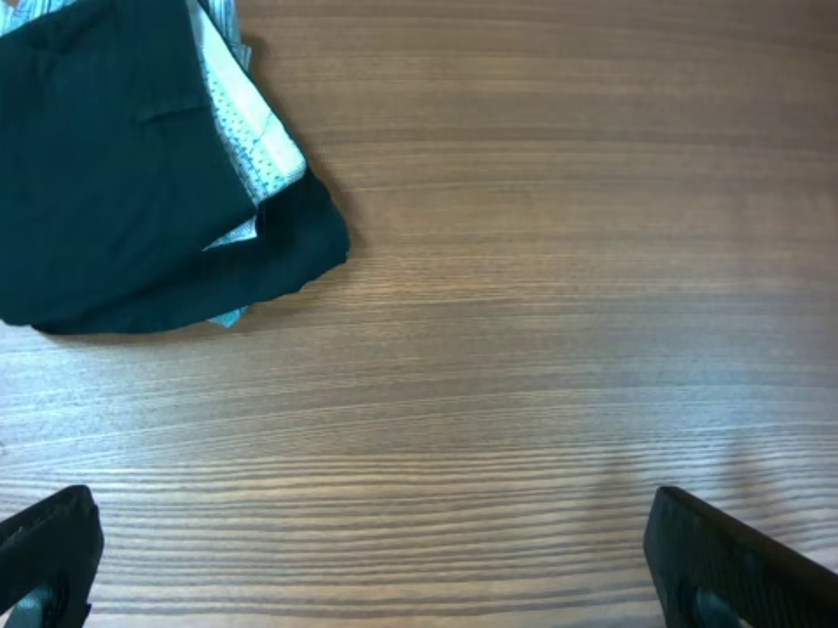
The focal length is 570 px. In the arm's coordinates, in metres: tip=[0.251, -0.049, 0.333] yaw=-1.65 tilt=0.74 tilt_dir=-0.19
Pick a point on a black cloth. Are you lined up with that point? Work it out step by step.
Black cloth: at (53, 159)
Spot straight below the gripper: (328, 483)
Error right in the image ≈ -0.185 m
Error up in the image ≈ 0.199 m
Image right, in the arm's axes = (cos(yaw), sin(yaw)) = (cos(-1.65), sin(-1.65)) = (-0.079, -0.997)
Image up, in the arm's axes = (-sin(yaw), cos(yaw)) = (0.997, -0.079)
Move = error right × image right + error up × image up = -0.185 × (-0.079, -0.997) + 0.199 × (0.997, -0.079) = (0.213, 0.169) m
Goal = tip + move = (0.251, -0.049) + (0.213, 0.169) = (0.464, 0.120) m
Length of the move = √(0.213² + 0.169²) = 0.272 m
Lined up (within 0.02 m)? 0.272 ≥ 0.02, so no
